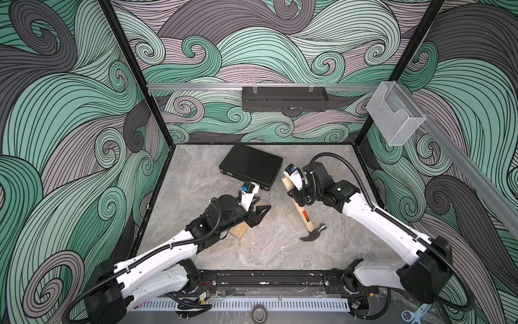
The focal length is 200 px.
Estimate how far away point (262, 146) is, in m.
1.24
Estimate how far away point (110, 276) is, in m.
0.41
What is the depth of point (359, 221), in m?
0.51
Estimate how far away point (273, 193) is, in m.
1.02
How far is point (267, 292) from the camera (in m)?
0.74
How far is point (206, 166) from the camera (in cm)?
111.9
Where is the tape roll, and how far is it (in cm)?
(259, 311), 68.8 cm
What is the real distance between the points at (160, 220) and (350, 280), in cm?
80.7
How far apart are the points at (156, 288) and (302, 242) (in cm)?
56.8
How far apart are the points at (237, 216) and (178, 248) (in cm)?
19.3
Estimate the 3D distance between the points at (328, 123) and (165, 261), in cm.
106.9
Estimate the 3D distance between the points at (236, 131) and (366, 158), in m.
0.80
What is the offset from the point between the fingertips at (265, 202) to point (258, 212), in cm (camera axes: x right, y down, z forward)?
-2.7, 1.4, -8.2
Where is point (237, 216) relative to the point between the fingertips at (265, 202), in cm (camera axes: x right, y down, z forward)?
-9.6, 2.1, -10.1
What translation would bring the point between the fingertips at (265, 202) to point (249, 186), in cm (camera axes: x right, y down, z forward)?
-5.6, -7.4, -10.9
